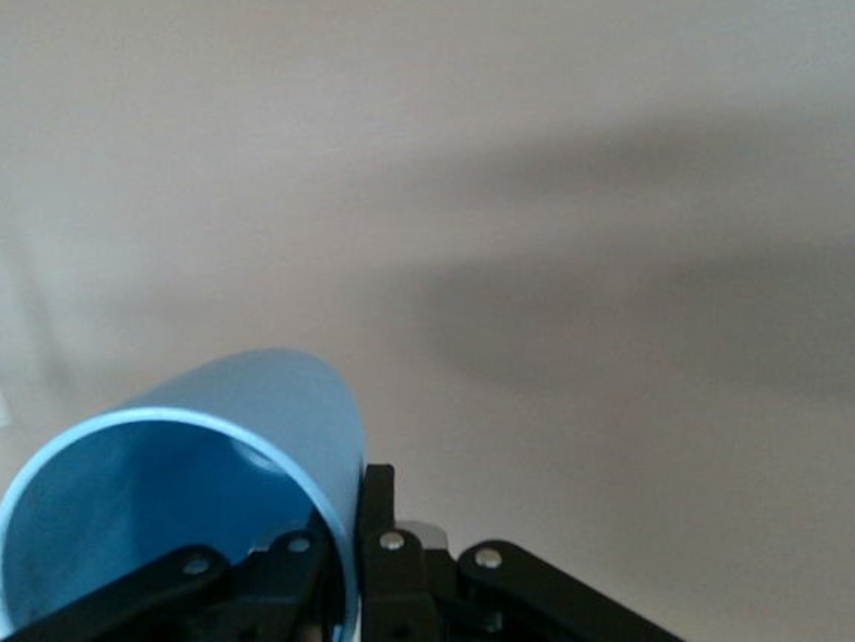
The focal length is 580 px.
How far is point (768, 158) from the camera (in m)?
0.247
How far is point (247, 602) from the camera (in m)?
0.094
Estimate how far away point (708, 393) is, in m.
0.289
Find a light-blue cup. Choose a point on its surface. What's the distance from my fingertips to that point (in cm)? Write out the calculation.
Where the fingertips would meet: pixel (359, 495), depth: about 16.4 cm
Light-blue cup: pixel (221, 457), depth: about 20.1 cm
Forward = object depth - fingertip depth = 20.1 - 16.4 = 3.7 cm
Right of the fingertips: about -5.0 cm
Down from the fingertips: about 0.1 cm
Total distance = sqrt(forward^2 + right^2 + down^2) = sqrt(3.7^2 + (-5.0)^2 + 0.1^2) = 6.2 cm
